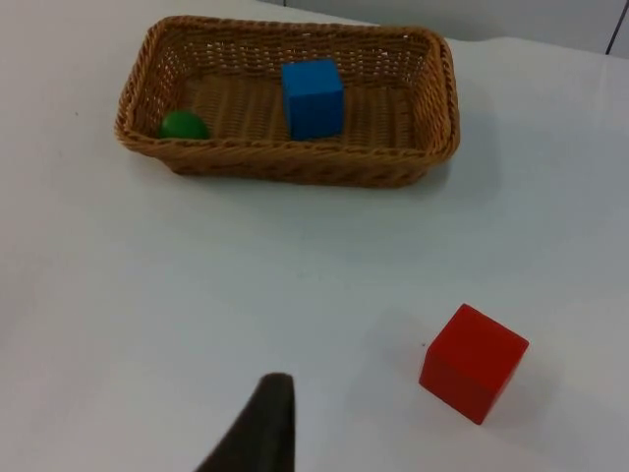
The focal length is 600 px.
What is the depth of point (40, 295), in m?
0.473
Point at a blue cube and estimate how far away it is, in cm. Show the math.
Pixel: (314, 98)
Opposite edges: (283, 103), (343, 96)
Apparent size = √((343 − 283)² + (103 − 96)²) = 60 px
Physical size ≈ 5.5 cm
Distance from the camera = focal length × physical size ÷ apparent size = 600 × 5.5 ÷ 60 = 55.0 cm
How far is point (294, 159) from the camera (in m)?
0.497
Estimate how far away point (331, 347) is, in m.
0.440
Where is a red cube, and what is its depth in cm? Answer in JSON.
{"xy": [473, 361], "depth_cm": 37.3}
